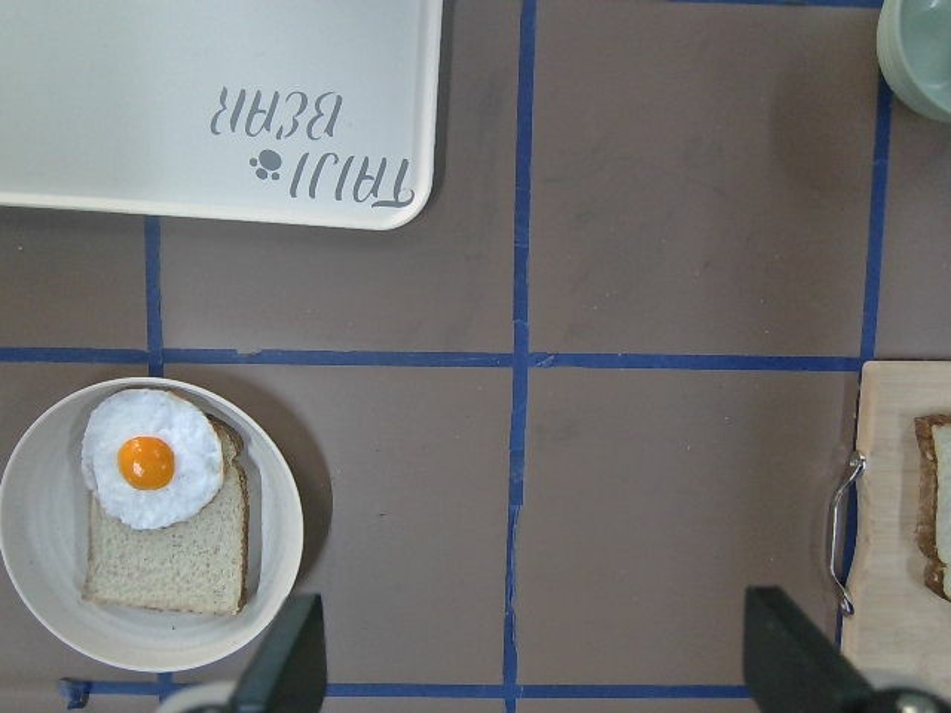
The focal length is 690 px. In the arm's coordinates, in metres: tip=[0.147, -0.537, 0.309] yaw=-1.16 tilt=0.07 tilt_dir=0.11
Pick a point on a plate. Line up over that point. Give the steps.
Plate: at (45, 496)
Where the gripper would land: (489, 421)
Offset right in the image ≈ -0.296 m
Offset up in the image ≈ -0.042 m
Image right, in the arm's axes = (cos(yaw), sin(yaw)) = (cos(-1.16), sin(-1.16)) = (0.399, -0.917)
Image up, in the arm's axes = (-sin(yaw), cos(yaw)) = (0.917, 0.399)
Move = offset right · image right + offset up · image up = -0.296 · (0.399, -0.917) + (-0.042) · (0.917, 0.399) = (-0.157, 0.255) m
New position = tip + move = (0.147, -0.537) + (-0.157, 0.255) = (-0.010, -0.282) m
Distance to move = √((-0.157)² + 0.255²) = 0.299 m
Already lined up (within 0.02 m)? 0.299 ≥ 0.02, so no
